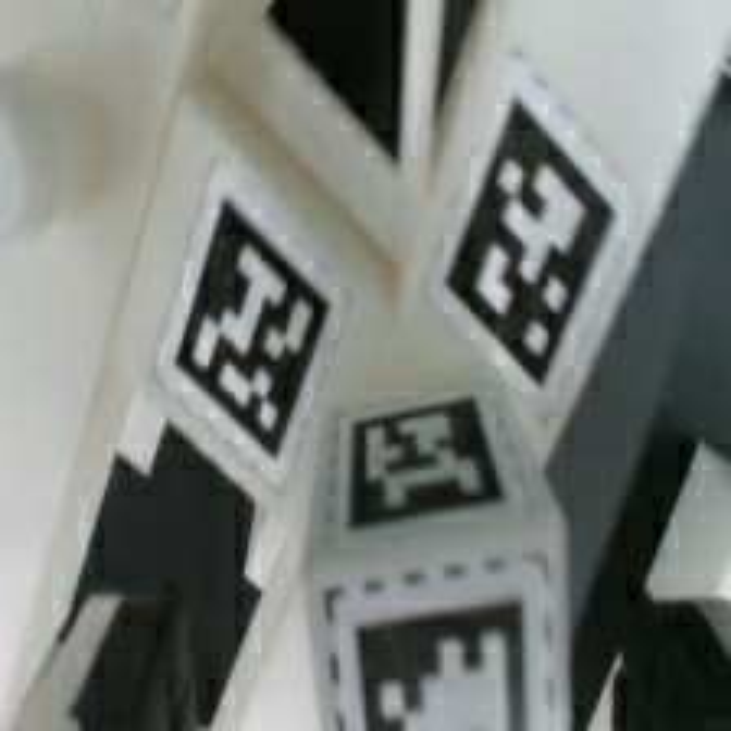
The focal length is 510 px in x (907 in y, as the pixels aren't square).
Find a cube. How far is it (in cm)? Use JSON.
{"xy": [438, 569], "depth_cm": 6.4}
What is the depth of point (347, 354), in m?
0.096
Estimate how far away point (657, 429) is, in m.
0.200
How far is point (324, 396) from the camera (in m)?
0.097
